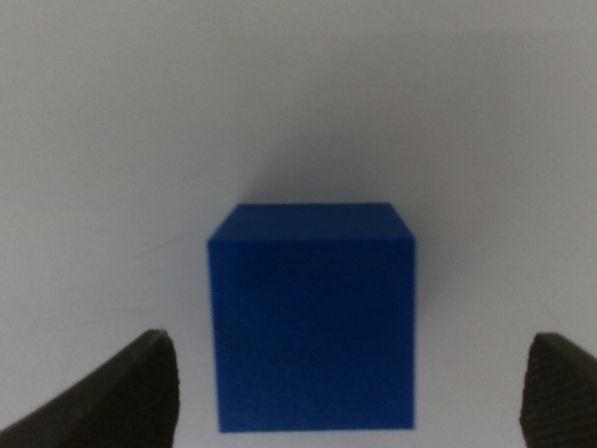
Prompt: How much more forward travel do the fingers need to be level with the blue cube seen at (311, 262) (m)?
Response: around 0.024 m

Prompt: Which one, up or down in the camera frame, makes the tool point straight at the blue cube?
Response: up

Prompt: How far must I translate sideways so my jaws align with the blue cube (m)?
Response: left by 0.009 m

